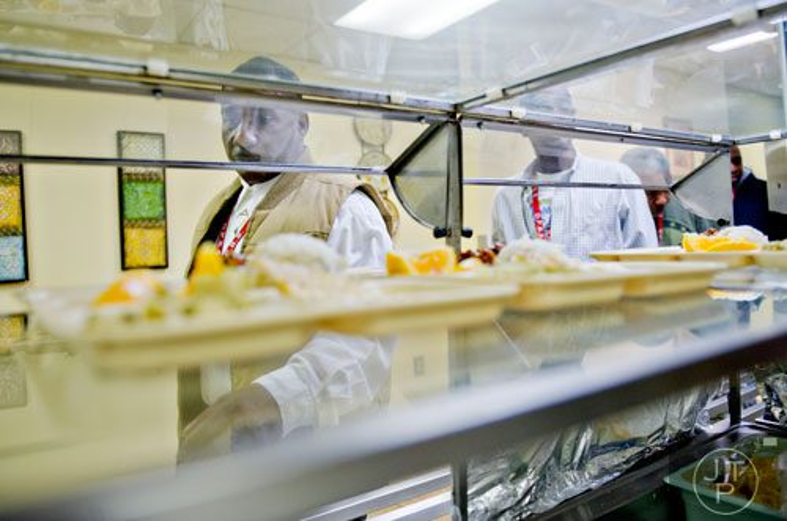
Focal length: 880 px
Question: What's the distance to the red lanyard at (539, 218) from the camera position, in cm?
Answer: around 295.7 centimetres

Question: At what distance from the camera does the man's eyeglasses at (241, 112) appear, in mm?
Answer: around 2073 millimetres

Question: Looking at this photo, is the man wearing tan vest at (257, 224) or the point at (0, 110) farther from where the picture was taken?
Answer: the point at (0, 110)

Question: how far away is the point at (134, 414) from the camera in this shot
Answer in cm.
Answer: around 91.3 centimetres

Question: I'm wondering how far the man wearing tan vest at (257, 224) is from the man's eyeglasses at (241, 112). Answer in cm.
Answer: around 26.5 centimetres

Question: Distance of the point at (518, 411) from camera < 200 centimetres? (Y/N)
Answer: Y

